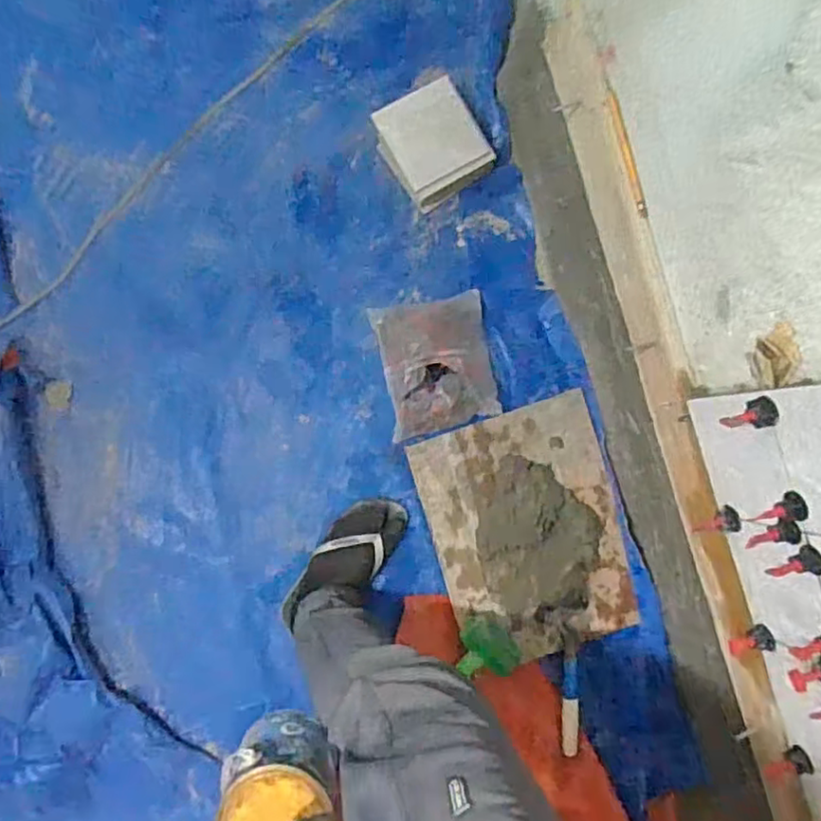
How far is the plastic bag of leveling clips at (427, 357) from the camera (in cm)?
115.8
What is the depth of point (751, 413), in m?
0.667
